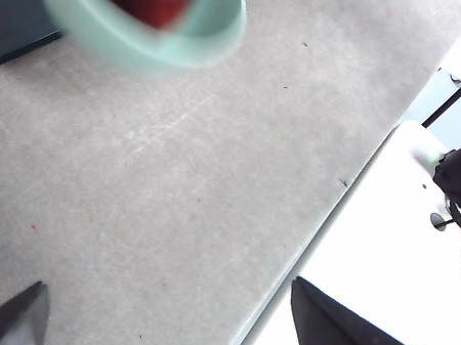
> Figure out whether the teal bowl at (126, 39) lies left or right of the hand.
Left
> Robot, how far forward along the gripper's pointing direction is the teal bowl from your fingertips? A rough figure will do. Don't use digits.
One hundred fifty-six millimetres
